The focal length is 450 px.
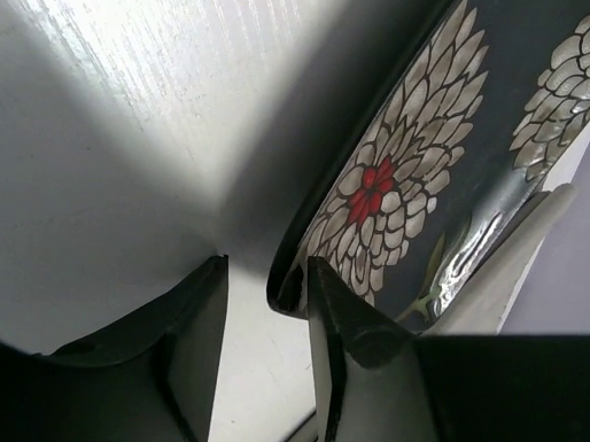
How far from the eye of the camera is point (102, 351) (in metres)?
0.069

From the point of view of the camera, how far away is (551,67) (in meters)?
0.225

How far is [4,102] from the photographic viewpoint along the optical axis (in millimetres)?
81

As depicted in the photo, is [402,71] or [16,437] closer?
[16,437]

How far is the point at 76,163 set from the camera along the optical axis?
0.319ft

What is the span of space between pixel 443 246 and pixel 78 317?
0.195m

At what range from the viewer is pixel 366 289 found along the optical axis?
20.7 centimetres

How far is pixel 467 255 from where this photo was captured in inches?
10.59

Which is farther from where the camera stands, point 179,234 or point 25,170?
point 179,234

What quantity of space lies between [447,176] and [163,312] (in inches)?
6.43

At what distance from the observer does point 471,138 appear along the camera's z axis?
0.691 ft

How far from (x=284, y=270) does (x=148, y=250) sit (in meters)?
0.039

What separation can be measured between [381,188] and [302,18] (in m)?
0.078

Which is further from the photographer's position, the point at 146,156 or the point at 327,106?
the point at 327,106

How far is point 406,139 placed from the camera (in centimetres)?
16.9

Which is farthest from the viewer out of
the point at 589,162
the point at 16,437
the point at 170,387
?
the point at 589,162

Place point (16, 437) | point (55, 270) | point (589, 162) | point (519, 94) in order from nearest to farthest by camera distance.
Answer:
point (16, 437)
point (55, 270)
point (519, 94)
point (589, 162)

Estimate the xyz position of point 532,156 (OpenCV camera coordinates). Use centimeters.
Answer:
(13.4, -3.7, 25.7)

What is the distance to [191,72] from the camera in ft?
0.343

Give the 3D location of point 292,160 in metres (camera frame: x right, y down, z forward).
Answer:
(-0.001, -0.020, 0.147)

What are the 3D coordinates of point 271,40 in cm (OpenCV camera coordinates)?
(-0.6, -4.6, 11.5)

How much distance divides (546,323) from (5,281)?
30.04 inches

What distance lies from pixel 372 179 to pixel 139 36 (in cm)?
9.9
